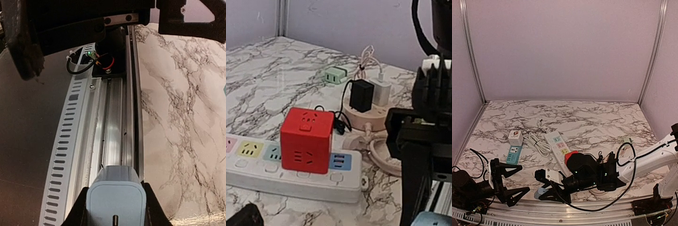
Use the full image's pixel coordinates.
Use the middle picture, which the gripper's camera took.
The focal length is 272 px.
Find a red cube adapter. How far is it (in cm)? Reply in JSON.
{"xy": [306, 139], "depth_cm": 29.9}
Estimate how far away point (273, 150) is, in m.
0.345
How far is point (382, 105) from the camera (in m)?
0.508
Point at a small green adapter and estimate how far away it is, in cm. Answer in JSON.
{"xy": [335, 75], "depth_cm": 64.8}
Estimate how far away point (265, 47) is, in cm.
84.4
